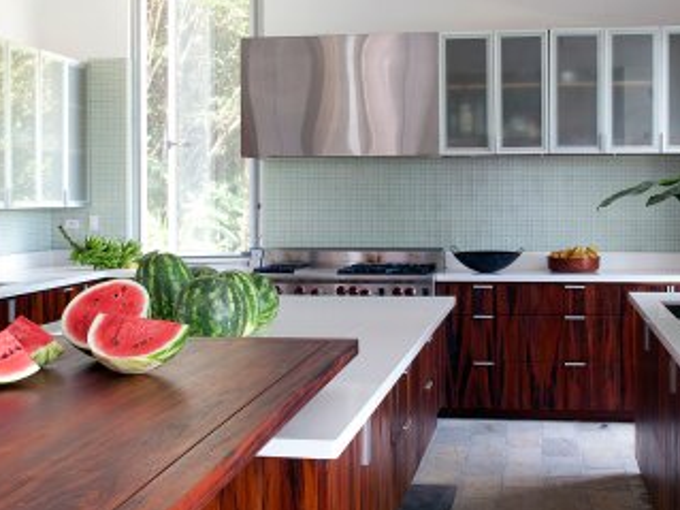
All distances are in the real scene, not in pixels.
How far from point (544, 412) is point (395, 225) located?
1.53 meters

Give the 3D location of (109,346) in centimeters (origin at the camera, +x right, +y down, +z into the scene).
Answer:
(-44, 17, 200)

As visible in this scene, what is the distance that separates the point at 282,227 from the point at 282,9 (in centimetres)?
142

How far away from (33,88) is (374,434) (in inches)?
162

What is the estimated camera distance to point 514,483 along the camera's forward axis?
471 centimetres

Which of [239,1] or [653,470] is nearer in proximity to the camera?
[653,470]

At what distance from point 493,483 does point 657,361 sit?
127cm

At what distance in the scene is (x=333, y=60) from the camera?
6.24 m

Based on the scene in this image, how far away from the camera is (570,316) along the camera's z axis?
5.90 m

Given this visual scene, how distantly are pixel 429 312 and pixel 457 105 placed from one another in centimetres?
258

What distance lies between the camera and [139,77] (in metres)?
6.88

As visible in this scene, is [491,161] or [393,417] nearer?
[393,417]

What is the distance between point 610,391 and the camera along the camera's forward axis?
587cm

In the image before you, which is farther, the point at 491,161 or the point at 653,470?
the point at 491,161

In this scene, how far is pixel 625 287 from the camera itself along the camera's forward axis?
585 cm

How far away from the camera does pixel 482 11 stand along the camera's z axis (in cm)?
646

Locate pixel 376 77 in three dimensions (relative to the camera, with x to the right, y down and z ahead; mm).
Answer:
(220, -1072, 6205)

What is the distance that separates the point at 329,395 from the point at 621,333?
386 centimetres

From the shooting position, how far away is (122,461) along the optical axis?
1335 mm

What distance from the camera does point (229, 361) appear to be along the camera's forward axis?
2118 millimetres

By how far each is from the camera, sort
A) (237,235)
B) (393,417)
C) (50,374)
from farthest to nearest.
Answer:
(237,235) → (393,417) → (50,374)

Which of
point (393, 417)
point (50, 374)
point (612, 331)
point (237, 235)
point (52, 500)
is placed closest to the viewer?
point (52, 500)

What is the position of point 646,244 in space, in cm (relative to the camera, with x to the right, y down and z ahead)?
(190, -7, 637)
